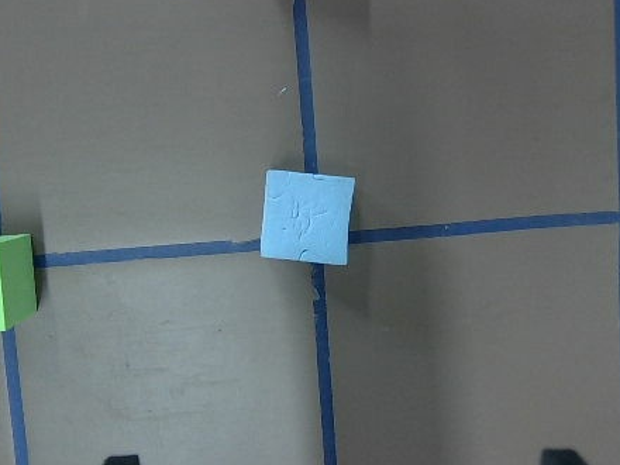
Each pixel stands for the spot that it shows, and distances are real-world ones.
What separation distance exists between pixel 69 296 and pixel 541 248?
0.367 meters

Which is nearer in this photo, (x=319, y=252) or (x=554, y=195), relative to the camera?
(x=319, y=252)

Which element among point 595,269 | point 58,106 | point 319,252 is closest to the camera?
point 319,252

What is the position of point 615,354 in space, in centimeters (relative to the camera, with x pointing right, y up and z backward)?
(24.1, -9.6, -52.5)

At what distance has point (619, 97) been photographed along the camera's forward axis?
0.509 metres

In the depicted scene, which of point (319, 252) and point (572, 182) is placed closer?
point (319, 252)

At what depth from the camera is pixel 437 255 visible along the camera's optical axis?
0.511 meters

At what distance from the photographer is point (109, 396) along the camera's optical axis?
0.504m

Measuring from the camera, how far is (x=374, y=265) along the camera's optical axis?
50.8 cm

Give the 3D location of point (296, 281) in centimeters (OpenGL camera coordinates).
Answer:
(-1.0, -3.8, -50.6)

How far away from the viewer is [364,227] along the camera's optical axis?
50.6 centimetres

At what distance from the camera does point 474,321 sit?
51.7 centimetres

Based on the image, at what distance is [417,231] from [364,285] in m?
0.058

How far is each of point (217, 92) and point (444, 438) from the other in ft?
1.062

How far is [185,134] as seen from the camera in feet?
1.613

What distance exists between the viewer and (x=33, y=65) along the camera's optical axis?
48.0cm

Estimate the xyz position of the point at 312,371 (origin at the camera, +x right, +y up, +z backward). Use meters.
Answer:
(0.002, -0.109, -0.512)

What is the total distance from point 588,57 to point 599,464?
321mm

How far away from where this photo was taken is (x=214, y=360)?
1.663 ft

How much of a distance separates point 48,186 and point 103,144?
0.053 meters

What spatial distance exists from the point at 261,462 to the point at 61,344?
18.2cm

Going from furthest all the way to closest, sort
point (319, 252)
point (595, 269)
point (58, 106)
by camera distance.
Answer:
point (595, 269), point (58, 106), point (319, 252)

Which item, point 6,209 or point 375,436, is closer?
point 6,209
